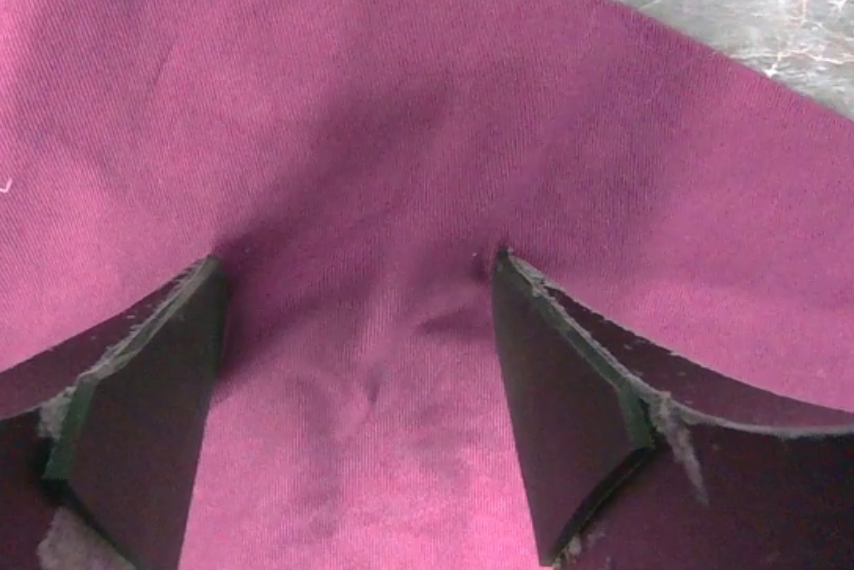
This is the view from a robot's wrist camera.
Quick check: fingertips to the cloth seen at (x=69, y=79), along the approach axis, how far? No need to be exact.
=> For the fingertips to be even with the cloth, the arm must advance 3 centimeters.
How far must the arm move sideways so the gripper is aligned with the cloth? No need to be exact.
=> Taken left-right from the claw, the cloth is located 6 centimeters left.
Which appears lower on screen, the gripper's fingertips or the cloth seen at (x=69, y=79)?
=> In the picture, the gripper's fingertips appear lower than the cloth seen at (x=69, y=79).
